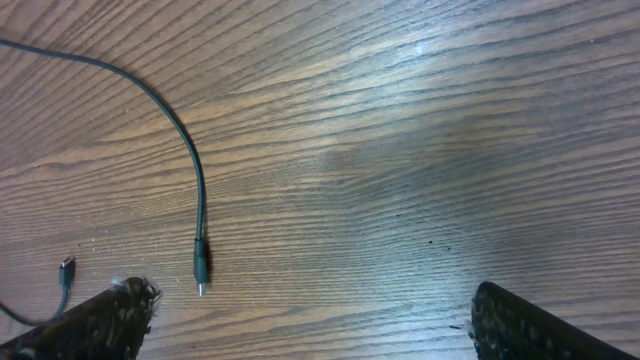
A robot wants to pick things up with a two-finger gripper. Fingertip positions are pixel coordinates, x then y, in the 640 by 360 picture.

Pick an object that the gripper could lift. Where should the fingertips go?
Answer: [[187, 256], [220, 263]]

